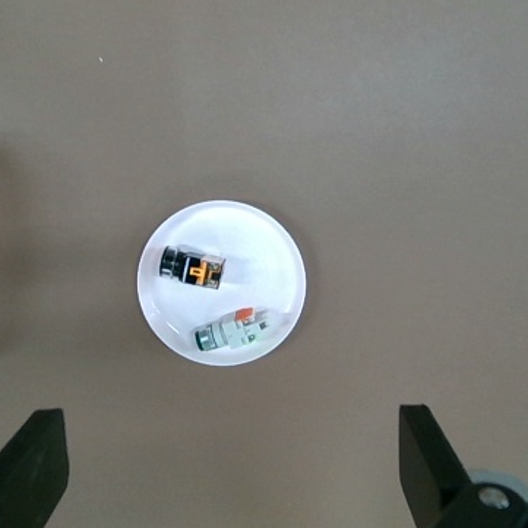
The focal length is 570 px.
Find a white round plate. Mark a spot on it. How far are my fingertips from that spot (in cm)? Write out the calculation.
Where the fingertips would meet: at (232, 417), depth ~ 16.4 cm
White round plate: at (264, 268), depth ~ 63.4 cm
Ahead = object depth - fingertip depth = 63.4 - 16.4 = 47.0 cm
Right of the fingertips ~ 0.5 cm
Down from the fingertips ~ 0.4 cm
Total distance = sqrt(ahead**2 + right**2 + down**2) = sqrt(47.0**2 + 0.5**2 + 0.4**2) = 47.0 cm
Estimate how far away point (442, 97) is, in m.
0.61
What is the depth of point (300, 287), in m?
0.63
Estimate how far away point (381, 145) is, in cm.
62.1
